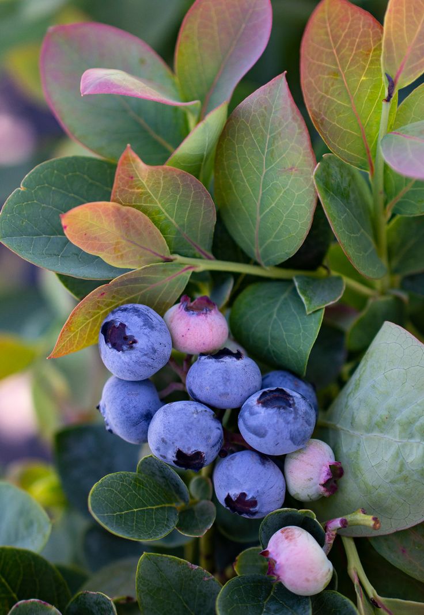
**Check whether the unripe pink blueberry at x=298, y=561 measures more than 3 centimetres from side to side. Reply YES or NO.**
NO

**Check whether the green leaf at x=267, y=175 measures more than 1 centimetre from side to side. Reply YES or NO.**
YES

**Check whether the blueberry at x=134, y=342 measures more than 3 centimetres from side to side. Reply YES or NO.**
NO

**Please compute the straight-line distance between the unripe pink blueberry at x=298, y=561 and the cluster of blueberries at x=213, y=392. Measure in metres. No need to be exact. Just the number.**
0.04

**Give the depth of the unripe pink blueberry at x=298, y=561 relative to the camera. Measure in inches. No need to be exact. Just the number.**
7

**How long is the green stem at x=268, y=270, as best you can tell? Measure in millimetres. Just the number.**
47

